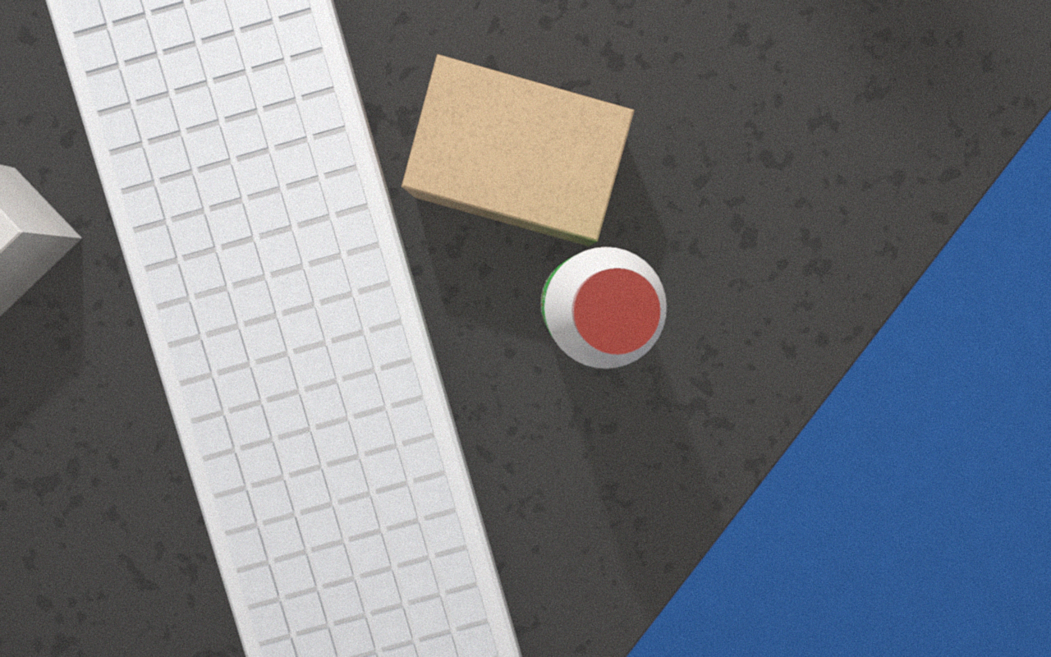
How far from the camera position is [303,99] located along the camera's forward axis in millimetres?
403

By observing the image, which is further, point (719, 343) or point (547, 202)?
point (719, 343)

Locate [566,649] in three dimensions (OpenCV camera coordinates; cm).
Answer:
(2.1, 16.3, 43.1)

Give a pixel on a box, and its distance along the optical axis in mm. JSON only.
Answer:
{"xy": [516, 151], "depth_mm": 370}

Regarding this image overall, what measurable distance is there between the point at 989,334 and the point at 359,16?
124.4 cm

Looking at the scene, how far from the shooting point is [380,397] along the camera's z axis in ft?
1.335

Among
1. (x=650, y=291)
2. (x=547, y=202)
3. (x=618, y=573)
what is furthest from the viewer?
(x=618, y=573)

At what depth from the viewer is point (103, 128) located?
400 millimetres

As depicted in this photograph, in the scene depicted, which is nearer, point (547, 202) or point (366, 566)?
point (547, 202)

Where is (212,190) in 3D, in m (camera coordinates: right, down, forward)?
(-0.149, -0.066, 0.402)

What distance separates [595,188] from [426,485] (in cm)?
16.3

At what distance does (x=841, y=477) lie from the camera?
53.14 inches

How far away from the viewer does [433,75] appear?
368 mm

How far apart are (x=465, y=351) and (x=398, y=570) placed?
111 millimetres

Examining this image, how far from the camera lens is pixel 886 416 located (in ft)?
4.413

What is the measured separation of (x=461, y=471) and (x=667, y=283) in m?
0.138

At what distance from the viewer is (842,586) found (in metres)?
1.359

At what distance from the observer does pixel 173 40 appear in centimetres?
39.8
